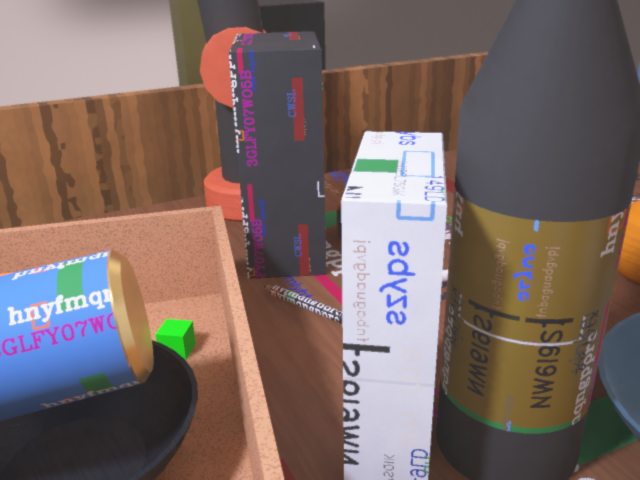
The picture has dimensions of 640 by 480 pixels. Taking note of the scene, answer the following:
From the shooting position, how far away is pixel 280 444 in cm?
34.9

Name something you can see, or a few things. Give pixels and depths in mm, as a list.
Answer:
- cube [177,336]: 409 mm

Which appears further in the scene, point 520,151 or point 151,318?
point 151,318

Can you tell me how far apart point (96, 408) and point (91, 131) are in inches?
15.84

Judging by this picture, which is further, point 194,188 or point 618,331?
point 194,188

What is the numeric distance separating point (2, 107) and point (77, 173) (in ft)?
0.32

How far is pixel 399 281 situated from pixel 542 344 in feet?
0.26

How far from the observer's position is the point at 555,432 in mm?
298

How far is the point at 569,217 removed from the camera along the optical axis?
0.813ft

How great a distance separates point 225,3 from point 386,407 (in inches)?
16.32

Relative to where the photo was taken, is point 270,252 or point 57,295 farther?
point 270,252

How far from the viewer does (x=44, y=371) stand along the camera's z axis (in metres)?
0.27

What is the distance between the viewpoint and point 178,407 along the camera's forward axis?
337 millimetres

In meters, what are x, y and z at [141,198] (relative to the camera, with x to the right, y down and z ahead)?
(-0.210, -0.049, 0.733)

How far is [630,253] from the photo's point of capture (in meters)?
0.47

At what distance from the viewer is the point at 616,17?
0.24 m

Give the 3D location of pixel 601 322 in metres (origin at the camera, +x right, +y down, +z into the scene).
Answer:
(0.127, 0.037, 0.281)

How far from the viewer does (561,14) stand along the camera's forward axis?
0.23m
